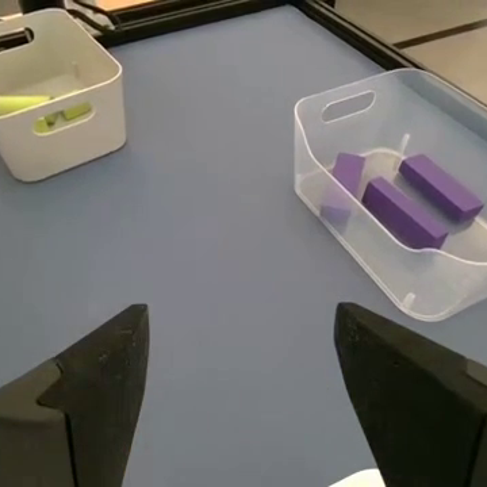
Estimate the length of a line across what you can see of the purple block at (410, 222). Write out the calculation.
Real size: about 7.5 cm
Edges: (365, 189), (440, 245)
Apparent size = sqrt((440 - 365)^2 + (245 - 189)^2) = 94 px
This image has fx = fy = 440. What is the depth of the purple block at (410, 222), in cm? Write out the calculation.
Depth = focal length * real size / apparent size = 440 * 7.5 / 94 = 35.1 cm
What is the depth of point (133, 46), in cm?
60.0
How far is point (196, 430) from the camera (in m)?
0.272
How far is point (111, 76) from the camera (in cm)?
43.1
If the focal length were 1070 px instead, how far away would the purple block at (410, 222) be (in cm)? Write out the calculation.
Depth = focal length * real size / apparent size = 1070 * 7.5 / 94 = 85.4 cm
